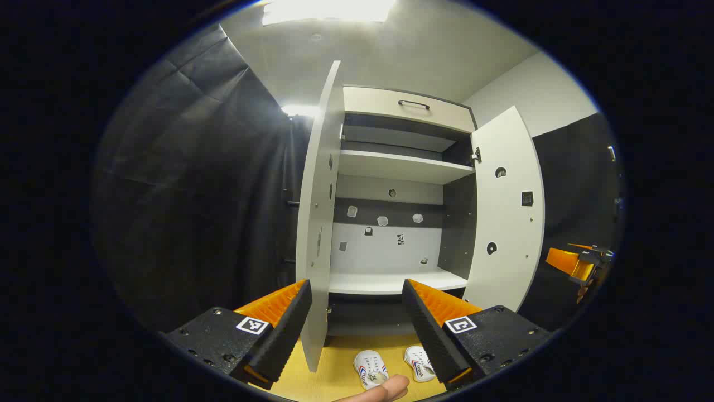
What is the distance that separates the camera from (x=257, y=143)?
0.738 m

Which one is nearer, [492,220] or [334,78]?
[334,78]

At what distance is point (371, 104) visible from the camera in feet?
1.633

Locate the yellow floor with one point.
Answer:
(334, 363)

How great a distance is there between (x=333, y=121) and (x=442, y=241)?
0.686 meters

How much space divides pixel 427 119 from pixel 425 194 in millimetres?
361

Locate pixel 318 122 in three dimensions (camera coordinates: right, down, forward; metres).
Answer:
(-0.051, -0.125, 0.214)

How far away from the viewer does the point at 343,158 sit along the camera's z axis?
53.8 cm

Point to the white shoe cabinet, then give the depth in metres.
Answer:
(401, 167), 0.579 metres

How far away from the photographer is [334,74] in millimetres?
235

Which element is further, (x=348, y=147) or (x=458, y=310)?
(x=348, y=147)

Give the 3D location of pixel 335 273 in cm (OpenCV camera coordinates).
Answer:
(-7.5, 28.6, 60.1)

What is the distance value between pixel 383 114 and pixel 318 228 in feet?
1.502

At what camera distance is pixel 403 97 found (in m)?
0.503

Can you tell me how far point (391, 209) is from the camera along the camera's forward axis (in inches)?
28.41

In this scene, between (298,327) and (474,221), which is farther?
(474,221)

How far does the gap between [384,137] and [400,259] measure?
579mm

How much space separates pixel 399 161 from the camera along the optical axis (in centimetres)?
52.0

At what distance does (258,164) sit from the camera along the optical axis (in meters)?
0.791
